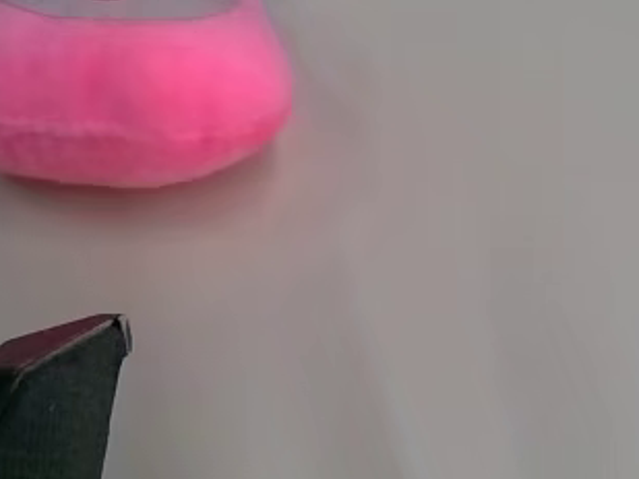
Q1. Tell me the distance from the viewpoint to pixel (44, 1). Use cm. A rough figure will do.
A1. 21 centimeters.

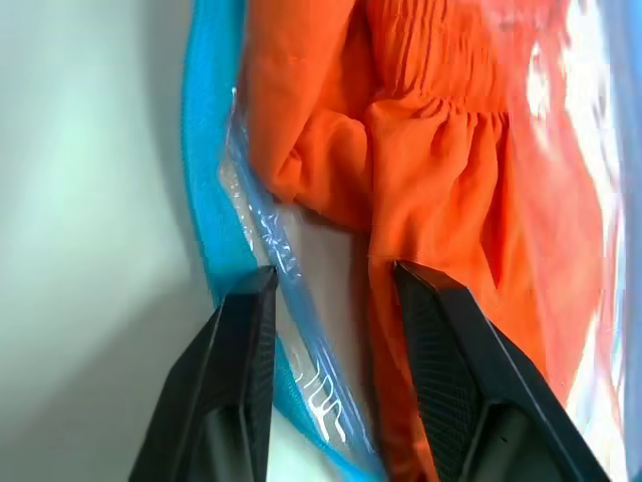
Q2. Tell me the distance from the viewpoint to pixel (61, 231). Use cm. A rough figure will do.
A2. 8 centimeters.

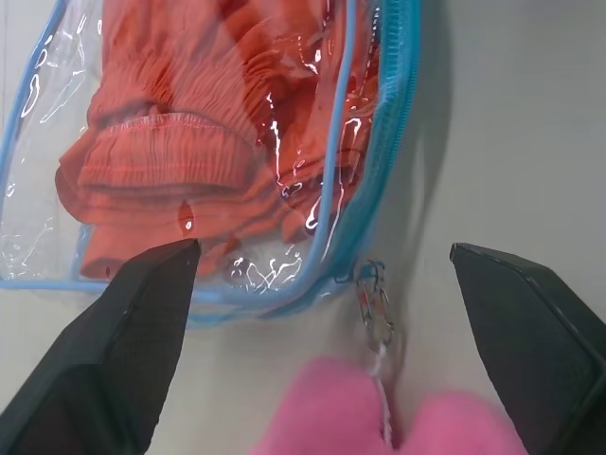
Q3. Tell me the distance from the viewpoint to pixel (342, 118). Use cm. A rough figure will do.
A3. 13 centimeters.

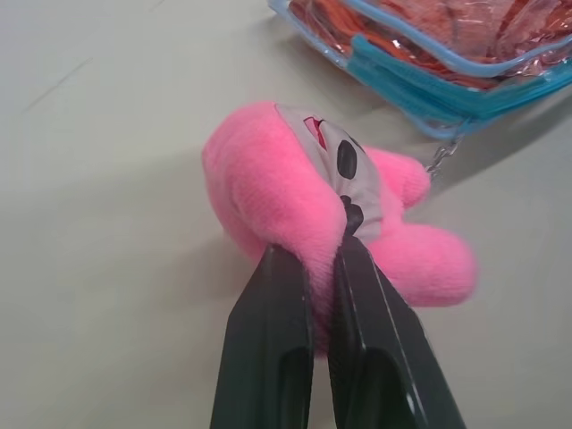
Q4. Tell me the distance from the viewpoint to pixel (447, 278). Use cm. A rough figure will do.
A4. 10 centimeters.

